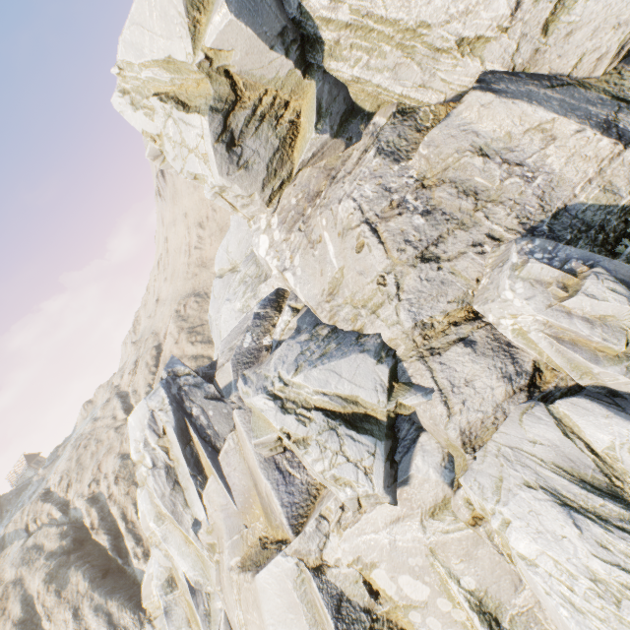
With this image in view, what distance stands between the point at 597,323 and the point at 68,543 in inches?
1281

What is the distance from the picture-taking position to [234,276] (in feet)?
68.6

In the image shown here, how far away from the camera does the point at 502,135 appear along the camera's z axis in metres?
8.91

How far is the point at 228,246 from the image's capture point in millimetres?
22484

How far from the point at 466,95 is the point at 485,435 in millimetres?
9654

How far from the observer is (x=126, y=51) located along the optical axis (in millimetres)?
12375

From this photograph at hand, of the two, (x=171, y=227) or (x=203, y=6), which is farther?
(x=171, y=227)

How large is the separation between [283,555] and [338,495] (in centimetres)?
320

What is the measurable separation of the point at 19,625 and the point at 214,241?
33036 millimetres

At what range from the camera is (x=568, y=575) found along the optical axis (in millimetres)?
6453

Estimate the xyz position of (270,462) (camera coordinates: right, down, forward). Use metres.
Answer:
(-1.65, 5.43, 11.62)

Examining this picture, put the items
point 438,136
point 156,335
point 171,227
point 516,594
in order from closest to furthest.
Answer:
point 516,594 → point 438,136 → point 156,335 → point 171,227

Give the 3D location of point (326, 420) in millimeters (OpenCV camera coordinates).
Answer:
(351, 3278, 9758)

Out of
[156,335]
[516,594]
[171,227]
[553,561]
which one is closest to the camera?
[553,561]

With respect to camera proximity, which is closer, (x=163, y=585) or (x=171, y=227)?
(x=163, y=585)

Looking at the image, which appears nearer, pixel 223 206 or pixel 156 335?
pixel 223 206

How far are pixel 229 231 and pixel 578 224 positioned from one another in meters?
19.3

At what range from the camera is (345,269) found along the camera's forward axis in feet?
36.4

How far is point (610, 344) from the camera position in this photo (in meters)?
6.66

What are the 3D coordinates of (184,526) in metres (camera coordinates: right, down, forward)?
(-5.64, 9.12, 13.61)

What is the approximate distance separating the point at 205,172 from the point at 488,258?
1115 centimetres

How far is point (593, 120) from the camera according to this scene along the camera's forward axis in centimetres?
811

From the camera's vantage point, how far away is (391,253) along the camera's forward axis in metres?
10.1
